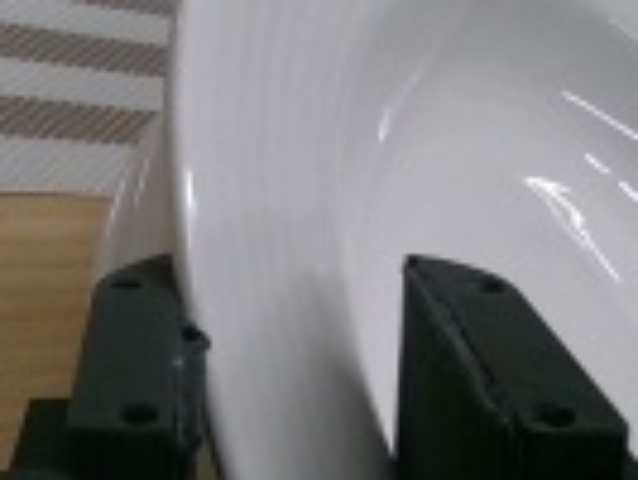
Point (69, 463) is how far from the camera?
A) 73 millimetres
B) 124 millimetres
A) 73 millimetres
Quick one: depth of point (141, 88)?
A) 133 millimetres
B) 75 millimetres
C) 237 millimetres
C) 237 millimetres
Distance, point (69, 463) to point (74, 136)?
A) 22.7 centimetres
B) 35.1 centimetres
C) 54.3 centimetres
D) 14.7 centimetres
D) 14.7 centimetres
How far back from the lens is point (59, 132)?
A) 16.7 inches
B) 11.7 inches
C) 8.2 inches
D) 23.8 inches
C) 8.2 inches
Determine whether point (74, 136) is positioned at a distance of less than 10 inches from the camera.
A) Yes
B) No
A) Yes
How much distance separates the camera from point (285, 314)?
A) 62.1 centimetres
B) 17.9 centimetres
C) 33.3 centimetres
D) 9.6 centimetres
D) 9.6 centimetres
